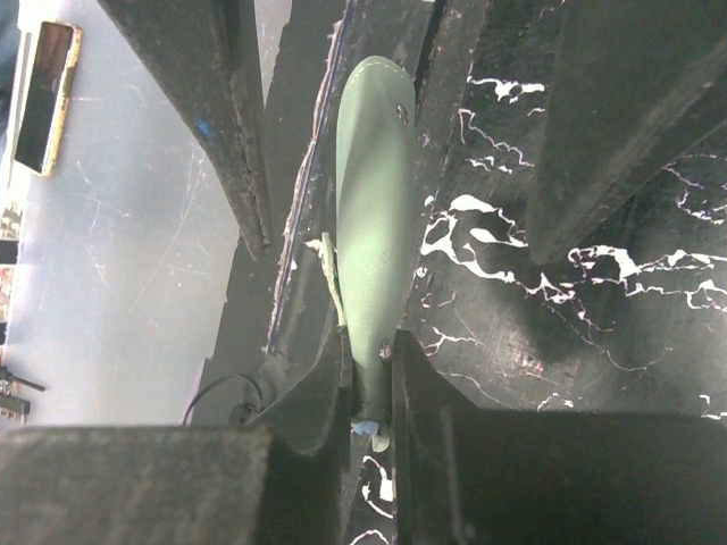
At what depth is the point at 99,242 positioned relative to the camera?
1.651 feet

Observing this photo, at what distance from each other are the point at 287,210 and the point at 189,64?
281 millimetres

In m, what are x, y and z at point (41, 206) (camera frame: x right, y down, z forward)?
(-0.372, -0.077, 0.581)

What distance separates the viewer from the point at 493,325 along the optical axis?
0.858 ft

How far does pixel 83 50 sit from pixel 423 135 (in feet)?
1.427

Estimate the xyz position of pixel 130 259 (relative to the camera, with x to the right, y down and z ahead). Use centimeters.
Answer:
(-21.8, -1.2, 46.9)

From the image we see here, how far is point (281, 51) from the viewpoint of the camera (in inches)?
14.05

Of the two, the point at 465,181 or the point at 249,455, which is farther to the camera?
the point at 465,181

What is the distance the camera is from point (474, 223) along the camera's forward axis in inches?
10.62

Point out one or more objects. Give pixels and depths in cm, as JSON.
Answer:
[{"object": "sage-green card holder", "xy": [373, 204], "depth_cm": 12.6}]

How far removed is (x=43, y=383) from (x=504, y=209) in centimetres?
56.2

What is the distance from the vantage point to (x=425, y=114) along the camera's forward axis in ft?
0.962

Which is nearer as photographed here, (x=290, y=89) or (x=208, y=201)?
(x=290, y=89)

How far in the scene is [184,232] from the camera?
42.0 cm

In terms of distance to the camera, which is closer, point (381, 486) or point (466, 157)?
point (466, 157)

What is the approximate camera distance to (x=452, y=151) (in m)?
0.278

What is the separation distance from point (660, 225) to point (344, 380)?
0.608 ft

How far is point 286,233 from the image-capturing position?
0.351 m
